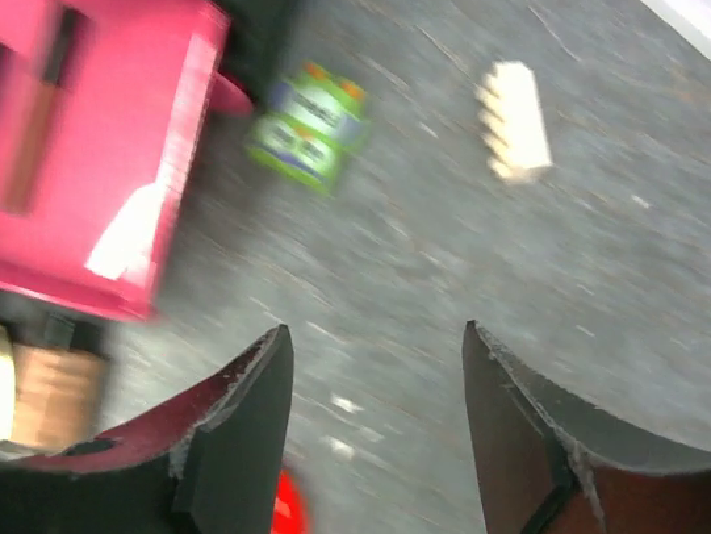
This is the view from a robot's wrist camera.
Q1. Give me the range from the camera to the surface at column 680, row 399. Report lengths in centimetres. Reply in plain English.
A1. From where the picture was taken, the surface at column 680, row 399 is about 34.2 centimeters away.

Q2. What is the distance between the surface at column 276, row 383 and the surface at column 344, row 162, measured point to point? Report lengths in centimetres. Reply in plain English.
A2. distance from the surface at column 276, row 383 to the surface at column 344, row 162 is roughly 25.2 centimeters

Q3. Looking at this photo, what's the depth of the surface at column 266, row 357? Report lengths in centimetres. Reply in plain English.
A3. Looking through the camera, the surface at column 266, row 357 is about 11.7 centimeters away.

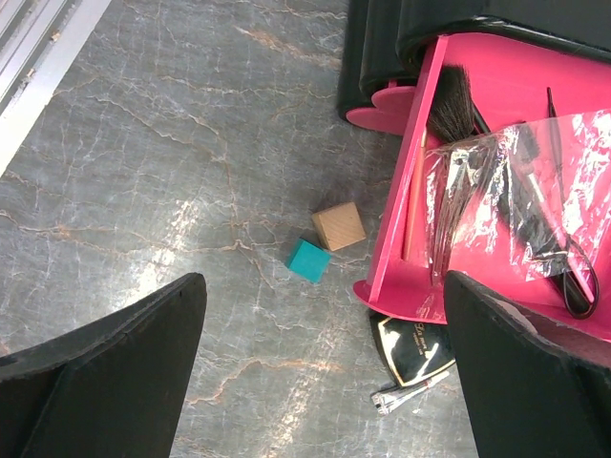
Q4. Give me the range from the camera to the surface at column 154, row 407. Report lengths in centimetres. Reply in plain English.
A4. From where the picture was taken, the surface at column 154, row 407 is about 10.7 centimeters away.

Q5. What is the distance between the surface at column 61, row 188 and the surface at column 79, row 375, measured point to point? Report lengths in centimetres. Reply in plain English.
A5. distance from the surface at column 61, row 188 to the surface at column 79, row 375 is roughly 27.0 centimeters

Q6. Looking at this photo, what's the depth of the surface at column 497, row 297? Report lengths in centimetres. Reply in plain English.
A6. Looking through the camera, the surface at column 497, row 297 is about 11.2 centimeters away.

